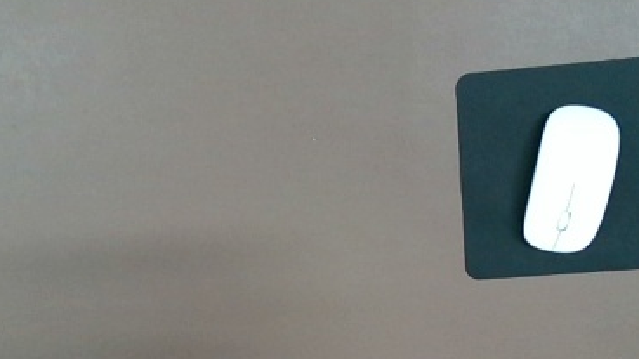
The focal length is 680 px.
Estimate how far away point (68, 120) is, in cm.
54.6
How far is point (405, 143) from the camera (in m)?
0.53
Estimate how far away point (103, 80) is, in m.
0.54
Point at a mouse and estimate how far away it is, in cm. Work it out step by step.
Location: (577, 155)
Edges: (557, 252), (589, 106)
Size in the image = sqrt((589 - 557)^2 + (252 - 106)^2) = 149 px
Actual size: about 11.1 cm
Depth = focal length * actual size / size in the image = 680 * 11.1 / 149 = 50.7 cm
